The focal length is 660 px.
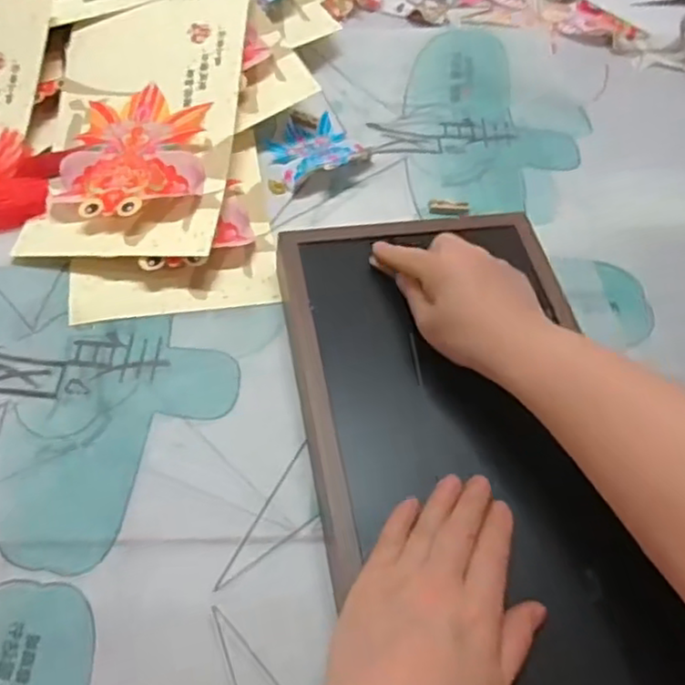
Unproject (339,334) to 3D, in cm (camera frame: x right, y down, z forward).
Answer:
(-0.6, -0.7, 48.2)

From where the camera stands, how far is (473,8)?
80.8cm

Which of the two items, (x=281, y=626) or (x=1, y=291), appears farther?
(x=1, y=291)

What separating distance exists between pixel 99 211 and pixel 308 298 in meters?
0.189

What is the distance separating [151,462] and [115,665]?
125 mm

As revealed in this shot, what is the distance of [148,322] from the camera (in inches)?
19.87

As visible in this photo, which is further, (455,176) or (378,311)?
(455,176)

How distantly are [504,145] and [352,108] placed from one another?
0.154 meters

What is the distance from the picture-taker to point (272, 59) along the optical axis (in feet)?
2.047

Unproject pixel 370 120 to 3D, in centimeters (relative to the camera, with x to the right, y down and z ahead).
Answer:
(2.4, -22.6, 67.1)

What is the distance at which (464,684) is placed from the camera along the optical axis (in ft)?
1.067

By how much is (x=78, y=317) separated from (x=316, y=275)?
19.1cm

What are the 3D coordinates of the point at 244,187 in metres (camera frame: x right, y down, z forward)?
(-0.092, -0.143, 0.591)

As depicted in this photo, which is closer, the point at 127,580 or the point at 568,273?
the point at 127,580

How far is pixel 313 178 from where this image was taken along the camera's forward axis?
608 millimetres

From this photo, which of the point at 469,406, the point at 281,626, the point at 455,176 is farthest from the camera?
the point at 455,176

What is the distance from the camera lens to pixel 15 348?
47.8 cm

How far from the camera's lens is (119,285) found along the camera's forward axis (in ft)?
1.698

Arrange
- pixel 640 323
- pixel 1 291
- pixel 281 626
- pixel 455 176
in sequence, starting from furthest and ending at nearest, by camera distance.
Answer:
pixel 455 176 > pixel 640 323 > pixel 1 291 > pixel 281 626

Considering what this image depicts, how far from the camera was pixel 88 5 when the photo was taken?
609 mm

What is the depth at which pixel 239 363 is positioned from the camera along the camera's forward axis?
496mm

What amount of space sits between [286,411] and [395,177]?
265 mm

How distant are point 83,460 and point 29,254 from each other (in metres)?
0.194
